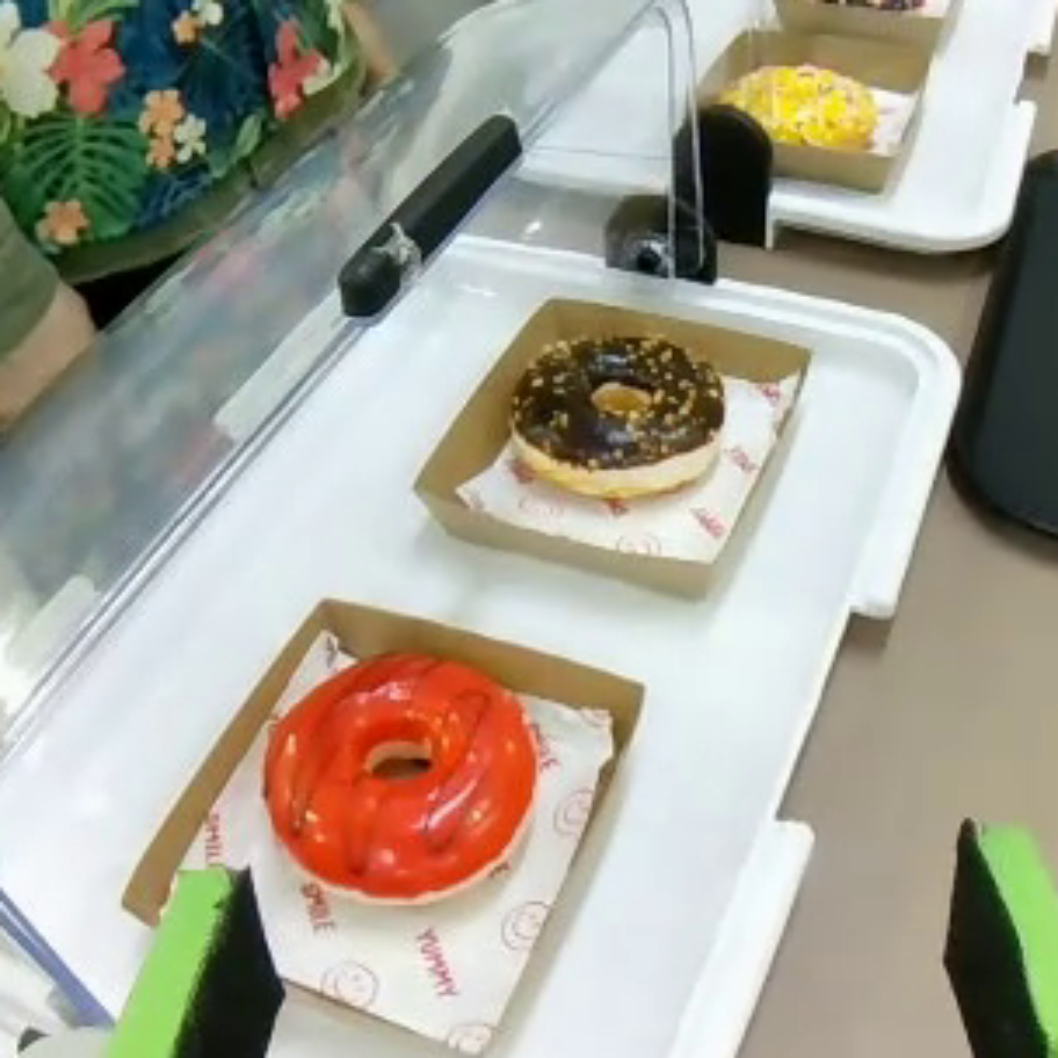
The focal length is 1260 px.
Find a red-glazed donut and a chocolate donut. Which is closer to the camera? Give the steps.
Red-glazed donut: pixel (398, 767), depth ≈ 43.1 cm
Chocolate donut: pixel (617, 412), depth ≈ 55.2 cm
Comparison: 43.1 < 55.2
Answer: red-glazed donut
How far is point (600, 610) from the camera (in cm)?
50.1
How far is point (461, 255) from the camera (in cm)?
66.2
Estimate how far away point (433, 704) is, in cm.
42.9
